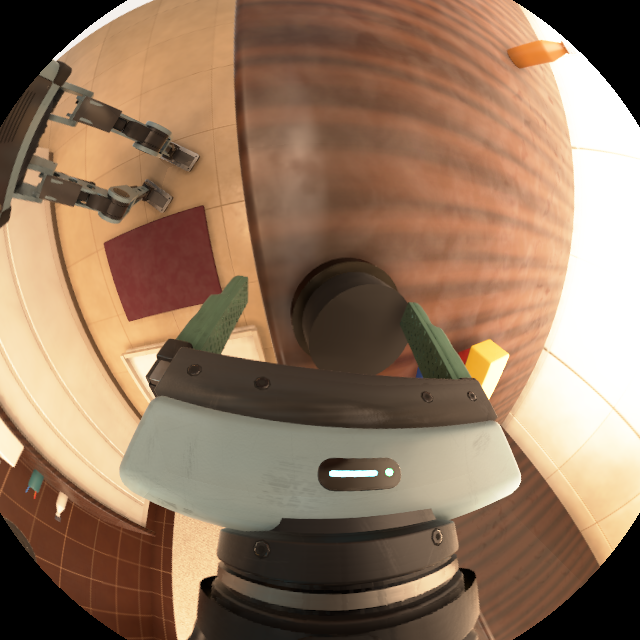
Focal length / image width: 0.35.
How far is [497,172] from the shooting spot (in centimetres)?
18.5

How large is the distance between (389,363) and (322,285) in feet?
0.310

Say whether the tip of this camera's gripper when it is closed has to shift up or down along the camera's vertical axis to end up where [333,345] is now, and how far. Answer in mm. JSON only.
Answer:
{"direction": "down", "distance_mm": 33}

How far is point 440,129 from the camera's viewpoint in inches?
6.09

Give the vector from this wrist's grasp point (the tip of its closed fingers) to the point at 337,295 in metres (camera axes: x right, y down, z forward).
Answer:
(0.006, -0.004, 0.007)

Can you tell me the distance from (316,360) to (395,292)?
8.3cm

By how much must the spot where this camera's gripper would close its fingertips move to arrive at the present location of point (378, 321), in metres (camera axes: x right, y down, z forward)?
(0.041, 0.014, 0.024)

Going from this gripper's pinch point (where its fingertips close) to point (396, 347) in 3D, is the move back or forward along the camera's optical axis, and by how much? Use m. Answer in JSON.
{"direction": "forward", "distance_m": 0.041}

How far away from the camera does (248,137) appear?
137mm

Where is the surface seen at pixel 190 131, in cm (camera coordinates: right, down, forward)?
(-60.2, -87.6, 65.9)

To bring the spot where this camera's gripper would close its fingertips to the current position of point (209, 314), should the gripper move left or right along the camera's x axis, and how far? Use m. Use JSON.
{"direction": "left", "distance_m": 0.059}

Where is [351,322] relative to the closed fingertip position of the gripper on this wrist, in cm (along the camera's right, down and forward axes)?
(1.8, 1.5, 1.9)

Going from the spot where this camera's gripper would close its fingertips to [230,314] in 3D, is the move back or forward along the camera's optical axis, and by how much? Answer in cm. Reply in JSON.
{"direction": "back", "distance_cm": 3.6}

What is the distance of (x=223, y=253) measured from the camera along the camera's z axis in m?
0.977

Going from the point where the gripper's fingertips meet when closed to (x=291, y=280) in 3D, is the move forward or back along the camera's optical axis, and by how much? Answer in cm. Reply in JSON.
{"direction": "forward", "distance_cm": 5.1}

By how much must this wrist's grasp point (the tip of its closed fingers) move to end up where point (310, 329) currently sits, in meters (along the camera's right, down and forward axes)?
(-0.013, 0.020, 0.016)

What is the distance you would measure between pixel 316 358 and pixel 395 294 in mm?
81

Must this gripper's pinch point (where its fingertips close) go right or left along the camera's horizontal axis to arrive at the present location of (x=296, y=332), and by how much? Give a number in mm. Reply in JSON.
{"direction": "left", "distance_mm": 28}

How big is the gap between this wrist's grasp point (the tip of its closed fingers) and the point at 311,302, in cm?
3.5

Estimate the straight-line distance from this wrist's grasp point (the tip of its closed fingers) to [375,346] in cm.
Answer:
6.5
